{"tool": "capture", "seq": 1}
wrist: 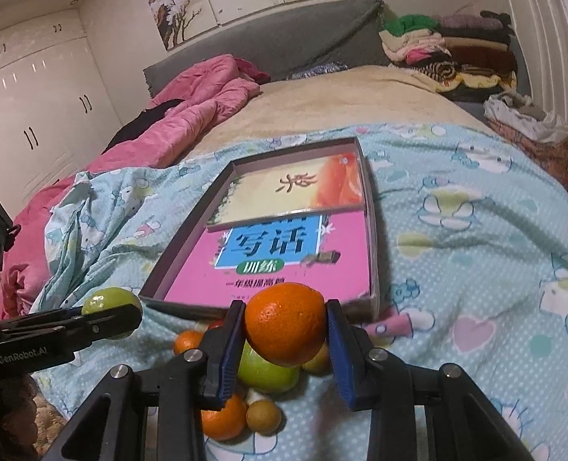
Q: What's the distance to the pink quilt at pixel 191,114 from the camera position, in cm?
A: 81.6
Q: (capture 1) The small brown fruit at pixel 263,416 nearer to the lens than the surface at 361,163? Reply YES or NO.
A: YES
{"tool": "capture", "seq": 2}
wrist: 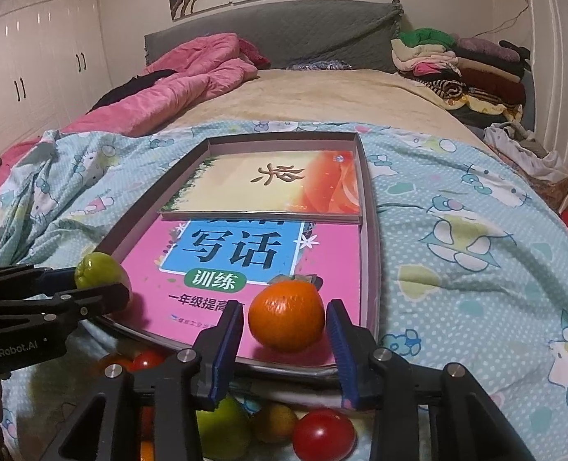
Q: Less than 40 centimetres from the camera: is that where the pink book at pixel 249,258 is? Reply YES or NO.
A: YES
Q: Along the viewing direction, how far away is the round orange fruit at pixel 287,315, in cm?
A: 9.9
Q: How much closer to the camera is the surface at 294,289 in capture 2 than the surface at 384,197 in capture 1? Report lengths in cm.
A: 17.1
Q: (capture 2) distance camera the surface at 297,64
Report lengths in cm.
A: 156.1
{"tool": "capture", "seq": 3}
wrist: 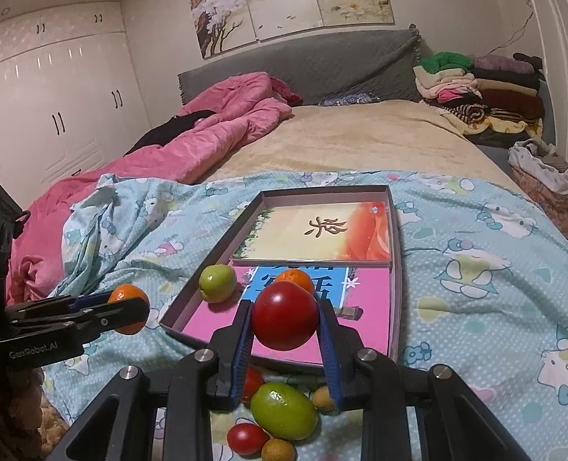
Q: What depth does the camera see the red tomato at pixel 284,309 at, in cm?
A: 9.9
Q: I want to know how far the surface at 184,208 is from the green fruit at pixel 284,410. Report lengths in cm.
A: 48.0
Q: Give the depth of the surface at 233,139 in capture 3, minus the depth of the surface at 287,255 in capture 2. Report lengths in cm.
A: 69.9
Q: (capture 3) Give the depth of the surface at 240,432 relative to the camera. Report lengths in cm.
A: 14.5
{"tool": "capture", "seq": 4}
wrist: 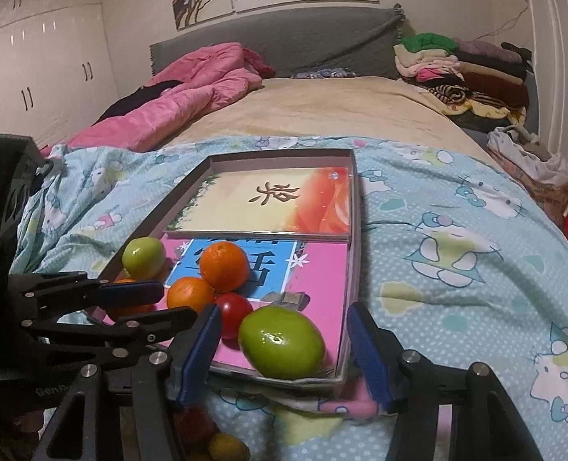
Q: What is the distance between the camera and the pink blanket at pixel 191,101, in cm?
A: 76.0
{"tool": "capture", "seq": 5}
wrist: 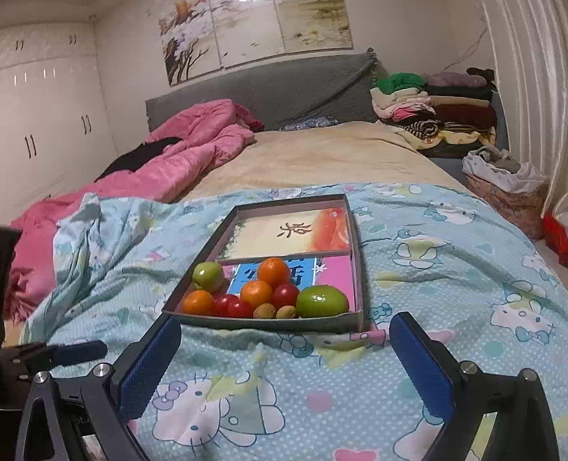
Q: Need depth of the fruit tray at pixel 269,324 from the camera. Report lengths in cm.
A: 23.1
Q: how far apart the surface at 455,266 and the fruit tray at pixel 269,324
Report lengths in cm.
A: 23.7
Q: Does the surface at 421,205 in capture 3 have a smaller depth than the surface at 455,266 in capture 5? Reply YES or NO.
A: NO
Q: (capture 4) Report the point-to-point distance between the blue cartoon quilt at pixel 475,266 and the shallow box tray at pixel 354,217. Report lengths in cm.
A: 12.4
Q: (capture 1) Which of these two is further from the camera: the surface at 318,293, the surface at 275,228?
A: surface at 275,228
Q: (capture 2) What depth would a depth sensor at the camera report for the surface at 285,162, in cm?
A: 29.9
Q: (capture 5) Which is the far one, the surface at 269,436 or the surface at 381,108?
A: surface at 381,108
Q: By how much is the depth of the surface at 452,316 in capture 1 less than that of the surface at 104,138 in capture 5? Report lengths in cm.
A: 206.9
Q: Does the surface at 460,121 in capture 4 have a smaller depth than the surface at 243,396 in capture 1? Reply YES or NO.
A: NO
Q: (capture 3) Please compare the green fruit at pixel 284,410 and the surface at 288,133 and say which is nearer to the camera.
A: green fruit at pixel 284,410
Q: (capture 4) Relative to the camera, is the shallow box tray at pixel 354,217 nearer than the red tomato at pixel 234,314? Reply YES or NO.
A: NO
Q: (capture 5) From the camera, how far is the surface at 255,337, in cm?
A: 23.4
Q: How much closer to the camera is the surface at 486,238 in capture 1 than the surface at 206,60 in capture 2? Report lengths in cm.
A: 105.1
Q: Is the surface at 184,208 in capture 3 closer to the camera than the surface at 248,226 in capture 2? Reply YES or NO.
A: NO
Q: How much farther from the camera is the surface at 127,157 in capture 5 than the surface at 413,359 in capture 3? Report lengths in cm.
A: 122.3
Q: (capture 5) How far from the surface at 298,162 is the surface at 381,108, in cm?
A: 123.5
